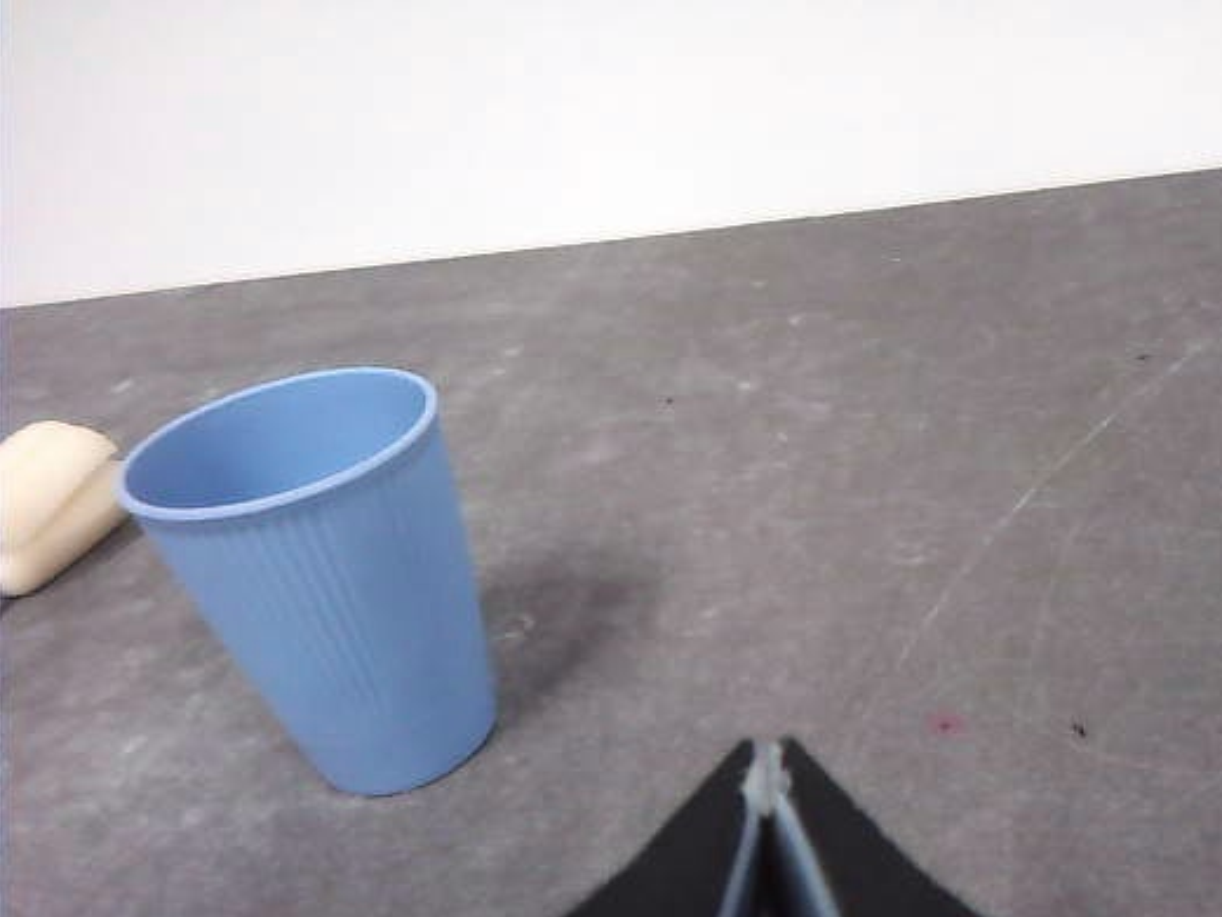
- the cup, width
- 2.7 inches or so.
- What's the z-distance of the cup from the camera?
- 9.5 inches, roughly.
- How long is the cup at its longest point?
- Maybe 4.7 inches.
